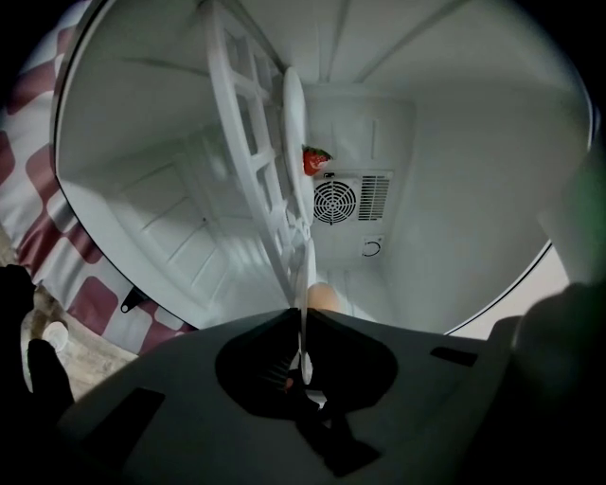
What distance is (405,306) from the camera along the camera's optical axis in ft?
0.701

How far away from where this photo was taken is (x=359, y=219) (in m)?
0.261

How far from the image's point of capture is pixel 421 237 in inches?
6.98

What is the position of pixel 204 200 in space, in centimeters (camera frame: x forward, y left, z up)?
(24.1, 19.1, 7.7)

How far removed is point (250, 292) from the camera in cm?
32.5

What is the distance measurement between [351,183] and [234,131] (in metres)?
0.211

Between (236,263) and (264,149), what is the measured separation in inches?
13.62

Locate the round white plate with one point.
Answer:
[303,331]

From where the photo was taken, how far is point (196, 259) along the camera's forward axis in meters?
0.230

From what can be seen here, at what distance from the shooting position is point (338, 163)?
0.200 m

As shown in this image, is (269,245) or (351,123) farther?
(351,123)

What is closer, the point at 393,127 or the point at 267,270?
the point at 393,127

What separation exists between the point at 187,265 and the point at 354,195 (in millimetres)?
314

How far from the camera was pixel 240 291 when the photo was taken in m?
0.329

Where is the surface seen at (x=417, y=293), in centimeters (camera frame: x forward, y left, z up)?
(18.6, -18.5, -8.6)

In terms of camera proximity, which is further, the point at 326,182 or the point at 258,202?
the point at 326,182

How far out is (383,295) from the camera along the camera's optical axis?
0.271 metres

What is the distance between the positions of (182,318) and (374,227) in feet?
1.313
